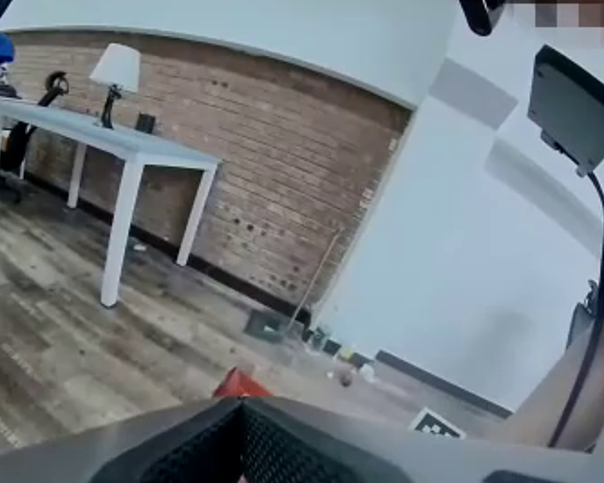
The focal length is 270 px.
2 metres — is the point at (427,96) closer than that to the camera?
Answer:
Yes.
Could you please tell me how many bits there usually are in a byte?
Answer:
Eight bits
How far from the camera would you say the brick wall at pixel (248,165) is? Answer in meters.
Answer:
Close to 1.62 metres.
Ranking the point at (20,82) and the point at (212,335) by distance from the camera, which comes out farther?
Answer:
The point at (20,82), by depth.
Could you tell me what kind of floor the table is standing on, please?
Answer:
It is standing on a floor with a wood-plank look.
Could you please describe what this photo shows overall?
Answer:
The photo shows a tilted view of a room with a long table, a lamp and part of a chair on the left. Behind them is a brick wall that meets a plain wall on the right, with several small items on the floor near the corner. Part of the gripper or robot fills the bottom edge.
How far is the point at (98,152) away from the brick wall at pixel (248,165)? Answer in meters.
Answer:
That's roughly 1.19 metres.
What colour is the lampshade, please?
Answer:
The lampshade is white.
